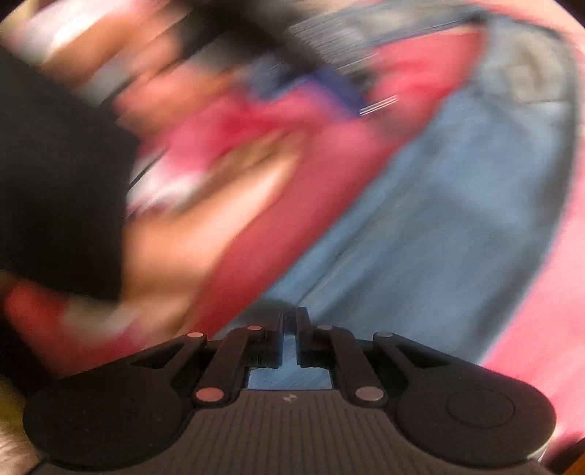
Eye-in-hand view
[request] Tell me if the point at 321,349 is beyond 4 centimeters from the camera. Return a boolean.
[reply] true
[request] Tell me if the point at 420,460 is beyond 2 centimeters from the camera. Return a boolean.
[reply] true
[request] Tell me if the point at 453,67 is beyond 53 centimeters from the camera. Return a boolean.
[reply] false
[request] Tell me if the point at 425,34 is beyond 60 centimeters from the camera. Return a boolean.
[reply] false
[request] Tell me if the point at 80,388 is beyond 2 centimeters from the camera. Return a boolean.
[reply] true
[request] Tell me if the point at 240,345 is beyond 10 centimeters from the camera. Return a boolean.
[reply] false
